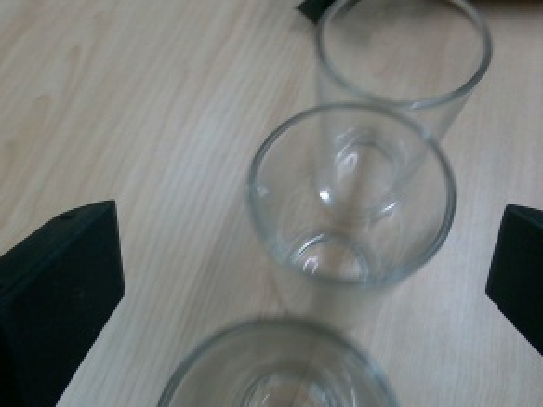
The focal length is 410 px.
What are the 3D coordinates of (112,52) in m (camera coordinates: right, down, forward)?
(-0.120, -0.114, 0.303)

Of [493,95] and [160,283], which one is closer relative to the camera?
[160,283]

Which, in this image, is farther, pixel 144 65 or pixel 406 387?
pixel 144 65

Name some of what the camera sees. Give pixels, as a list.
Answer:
- glasses (352, 201)

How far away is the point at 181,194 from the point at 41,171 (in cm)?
9.8

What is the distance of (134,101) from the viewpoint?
0.282 m

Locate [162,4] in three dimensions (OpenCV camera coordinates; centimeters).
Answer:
(-8.7, -15.9, 32.1)

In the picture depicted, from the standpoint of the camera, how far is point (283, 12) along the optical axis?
309mm

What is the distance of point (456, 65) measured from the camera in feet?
0.909

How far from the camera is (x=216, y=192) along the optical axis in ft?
0.817

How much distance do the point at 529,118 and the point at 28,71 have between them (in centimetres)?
35.3

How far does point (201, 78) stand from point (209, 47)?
30 mm

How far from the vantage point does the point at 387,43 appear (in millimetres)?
289

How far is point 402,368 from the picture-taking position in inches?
7.92

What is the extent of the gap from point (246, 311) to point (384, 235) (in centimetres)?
8.6

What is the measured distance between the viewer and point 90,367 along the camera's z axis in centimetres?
21.0

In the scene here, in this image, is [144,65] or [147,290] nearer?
[147,290]

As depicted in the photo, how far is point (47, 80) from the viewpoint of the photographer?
296 mm
